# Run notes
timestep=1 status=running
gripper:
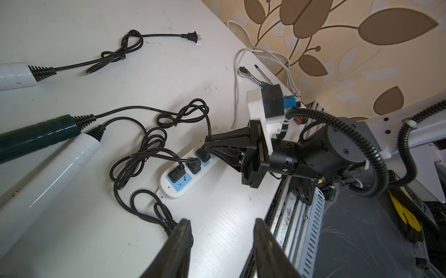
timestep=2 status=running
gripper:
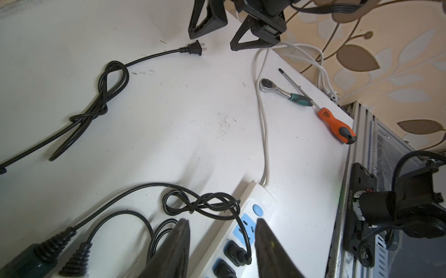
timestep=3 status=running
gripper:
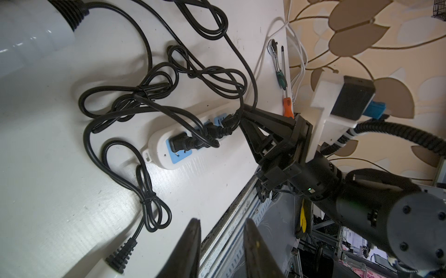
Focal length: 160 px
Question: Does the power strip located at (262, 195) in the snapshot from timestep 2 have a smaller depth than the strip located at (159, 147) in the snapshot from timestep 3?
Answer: No.

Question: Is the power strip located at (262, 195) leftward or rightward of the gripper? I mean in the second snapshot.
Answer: Right.

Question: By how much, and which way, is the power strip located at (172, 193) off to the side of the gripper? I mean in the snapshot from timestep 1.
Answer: Left: 8.6 cm.

